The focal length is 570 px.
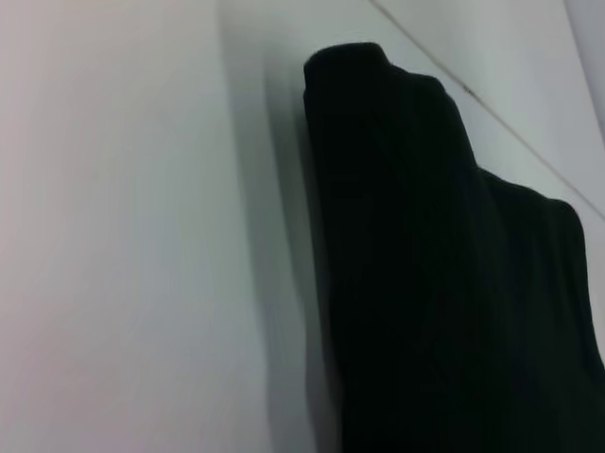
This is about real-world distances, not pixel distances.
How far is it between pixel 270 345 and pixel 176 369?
3.9 centimetres

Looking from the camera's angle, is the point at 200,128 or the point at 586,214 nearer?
the point at 200,128

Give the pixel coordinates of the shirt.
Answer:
(444, 284)

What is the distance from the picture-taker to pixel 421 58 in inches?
14.47

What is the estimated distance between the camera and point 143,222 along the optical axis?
0.165m

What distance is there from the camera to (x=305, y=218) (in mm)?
226

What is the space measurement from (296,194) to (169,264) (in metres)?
0.072

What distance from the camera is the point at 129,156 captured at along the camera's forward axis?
0.551 feet

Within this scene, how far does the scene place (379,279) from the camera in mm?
208

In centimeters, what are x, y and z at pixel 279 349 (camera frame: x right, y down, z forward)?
(-0.6, 4.0, 19.3)

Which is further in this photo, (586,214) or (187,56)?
(586,214)

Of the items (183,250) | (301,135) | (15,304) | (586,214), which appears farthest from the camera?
(586,214)

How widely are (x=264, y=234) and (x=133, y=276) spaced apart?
0.190 ft

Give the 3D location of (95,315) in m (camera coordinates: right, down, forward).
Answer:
(-0.050, 0.022, 0.146)

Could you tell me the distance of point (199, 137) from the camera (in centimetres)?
19.2

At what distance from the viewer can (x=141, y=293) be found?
0.517 feet

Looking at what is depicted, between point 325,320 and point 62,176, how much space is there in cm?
10.9

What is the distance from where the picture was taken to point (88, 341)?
0.142 meters
